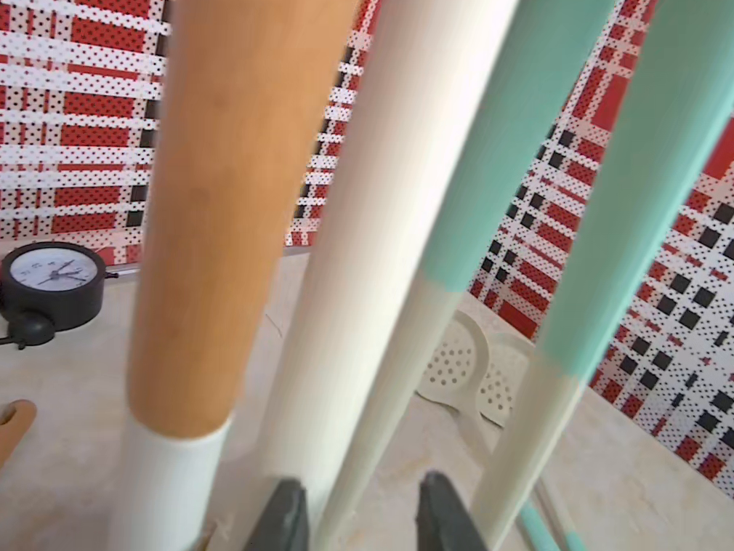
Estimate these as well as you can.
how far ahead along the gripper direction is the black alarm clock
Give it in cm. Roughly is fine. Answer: 30 centimeters
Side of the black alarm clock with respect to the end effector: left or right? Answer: left
